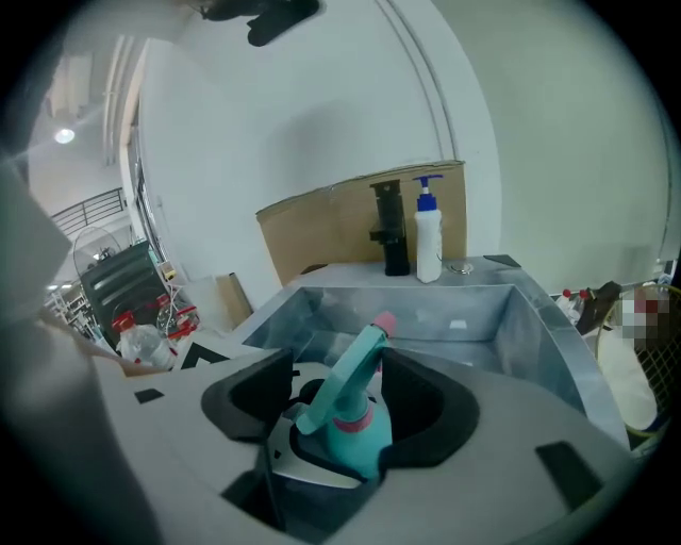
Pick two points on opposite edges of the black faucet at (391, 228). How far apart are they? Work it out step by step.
True size ~ 3.2 cm
Opposite edges: (377, 230), (404, 227)
Size in the image = sqrt((404 - 377)**2 + (230 - 227)**2) = 27 px
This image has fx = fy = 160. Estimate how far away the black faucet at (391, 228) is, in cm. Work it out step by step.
Depth = focal length * true size / size in the image = 160 * 3.2 / 27 = 19.0 cm
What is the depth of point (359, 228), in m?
0.391
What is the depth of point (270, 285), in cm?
67.2
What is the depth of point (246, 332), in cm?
23.9
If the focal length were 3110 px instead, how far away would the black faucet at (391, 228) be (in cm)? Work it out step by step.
Depth = focal length * true size / size in the image = 3110 * 3.2 / 27 = 368.6 cm
